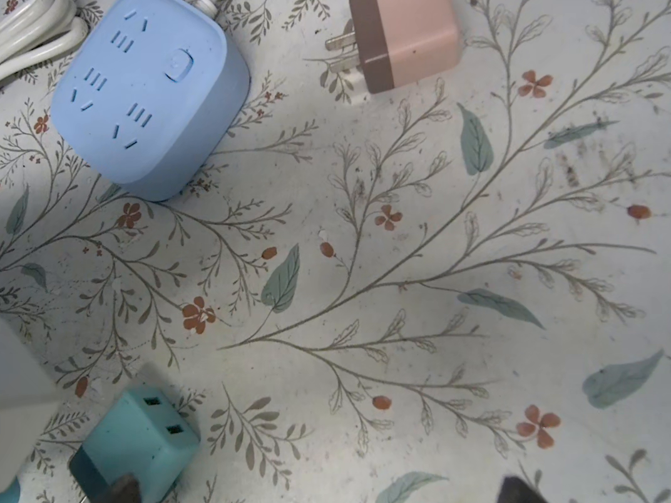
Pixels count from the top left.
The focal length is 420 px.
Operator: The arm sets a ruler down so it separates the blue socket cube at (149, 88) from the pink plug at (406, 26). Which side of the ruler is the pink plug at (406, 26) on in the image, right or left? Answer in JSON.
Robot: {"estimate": "right"}
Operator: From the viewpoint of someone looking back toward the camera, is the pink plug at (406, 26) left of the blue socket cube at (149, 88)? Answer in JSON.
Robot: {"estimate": "yes"}
